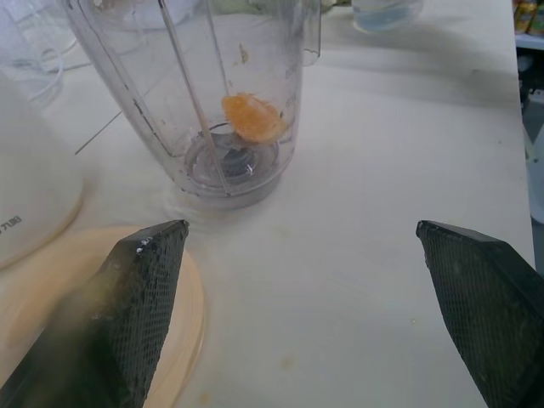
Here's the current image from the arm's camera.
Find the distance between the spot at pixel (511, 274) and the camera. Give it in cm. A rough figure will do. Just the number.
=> 6
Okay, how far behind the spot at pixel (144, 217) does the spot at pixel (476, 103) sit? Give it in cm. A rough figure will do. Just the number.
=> 5
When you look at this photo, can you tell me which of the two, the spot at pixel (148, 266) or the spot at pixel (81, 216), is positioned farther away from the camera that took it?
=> spot at pixel (81, 216)
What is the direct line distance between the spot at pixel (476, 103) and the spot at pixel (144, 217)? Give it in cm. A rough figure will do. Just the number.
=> 31
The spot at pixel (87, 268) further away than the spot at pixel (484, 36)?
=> No.
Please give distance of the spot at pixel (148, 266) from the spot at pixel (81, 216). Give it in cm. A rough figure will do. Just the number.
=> 23
